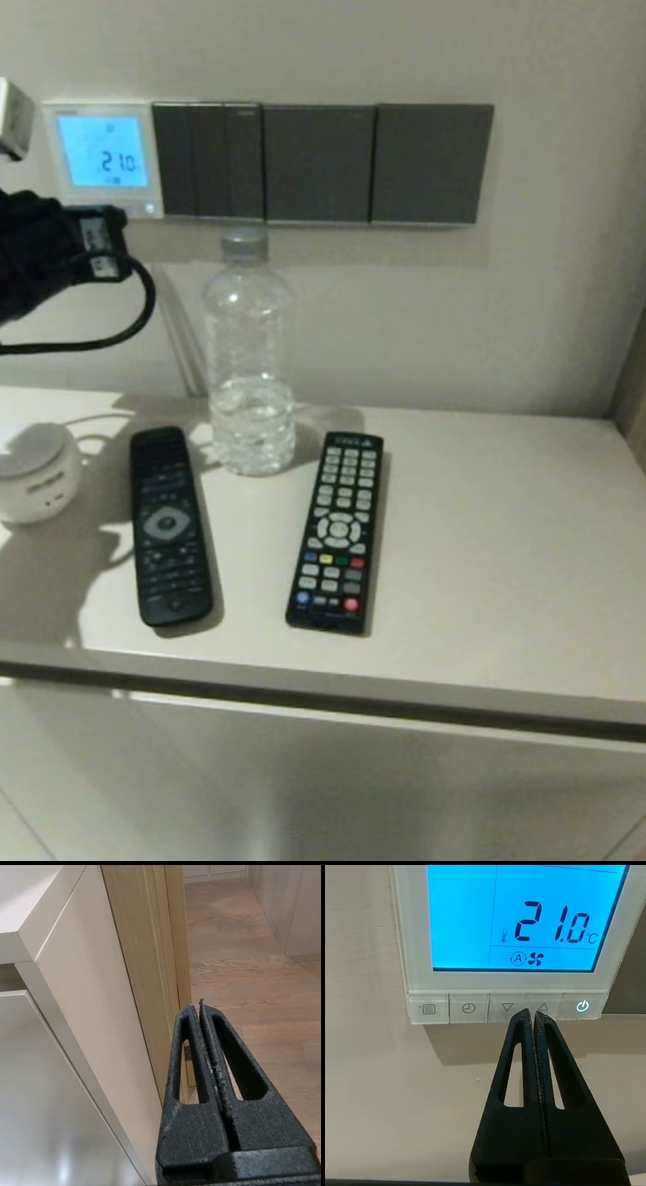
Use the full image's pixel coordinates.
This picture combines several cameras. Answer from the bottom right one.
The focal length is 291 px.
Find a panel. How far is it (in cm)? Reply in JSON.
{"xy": [414, 931], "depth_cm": 9.6}
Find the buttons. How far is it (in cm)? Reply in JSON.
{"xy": [469, 1008], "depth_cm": 11.9}
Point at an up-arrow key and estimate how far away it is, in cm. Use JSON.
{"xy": [543, 1007], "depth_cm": 12.5}
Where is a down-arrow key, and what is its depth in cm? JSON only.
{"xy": [507, 1007], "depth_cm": 12.2}
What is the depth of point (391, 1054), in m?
0.15
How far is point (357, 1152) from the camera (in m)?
0.20
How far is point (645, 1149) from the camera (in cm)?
28.0
